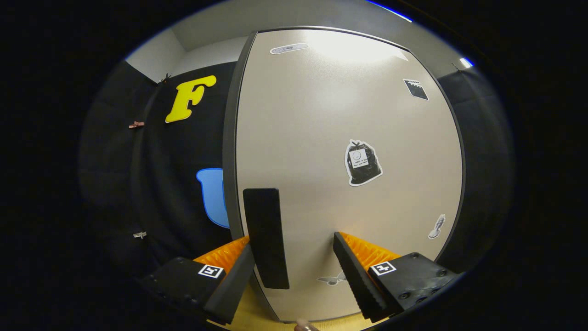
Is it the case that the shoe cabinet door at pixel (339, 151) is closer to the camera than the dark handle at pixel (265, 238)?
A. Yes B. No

B

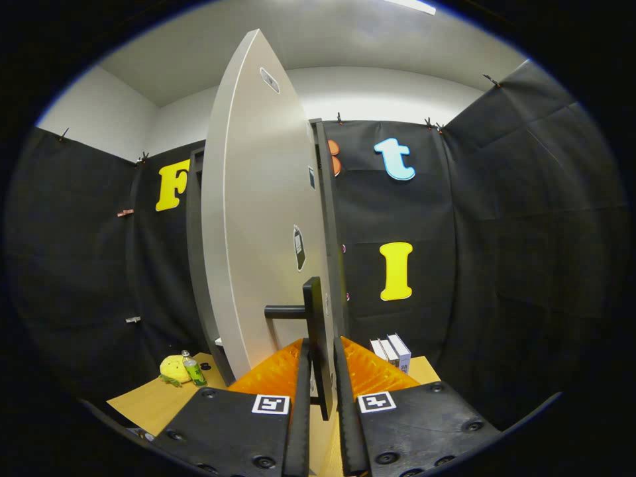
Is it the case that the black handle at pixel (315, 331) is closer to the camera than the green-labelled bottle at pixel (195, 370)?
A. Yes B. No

A

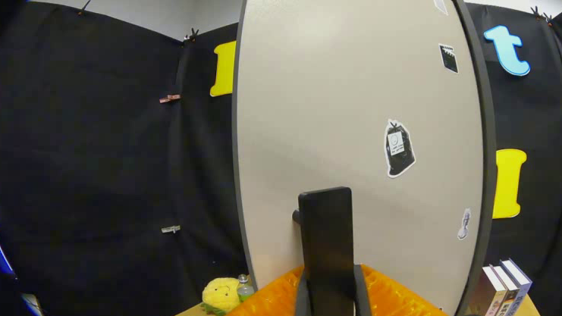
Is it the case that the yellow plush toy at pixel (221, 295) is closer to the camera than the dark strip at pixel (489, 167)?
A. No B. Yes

A

